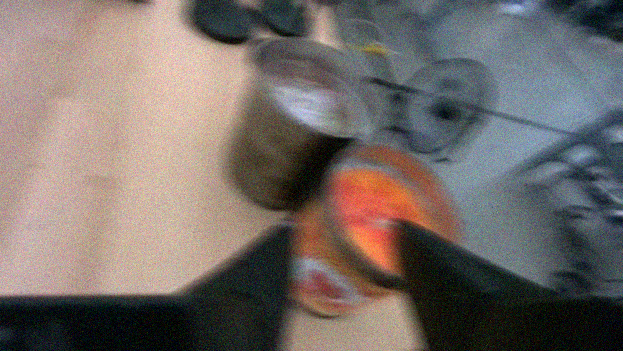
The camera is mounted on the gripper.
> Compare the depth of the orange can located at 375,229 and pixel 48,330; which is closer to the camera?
Pixel 48,330.
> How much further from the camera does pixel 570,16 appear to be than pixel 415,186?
About 14.4 feet.
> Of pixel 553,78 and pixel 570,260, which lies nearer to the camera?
Pixel 570,260.
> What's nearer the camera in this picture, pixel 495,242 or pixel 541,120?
Pixel 495,242.
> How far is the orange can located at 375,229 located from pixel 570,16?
About 20.5 feet.
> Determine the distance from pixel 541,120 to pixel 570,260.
About 4.8 feet.
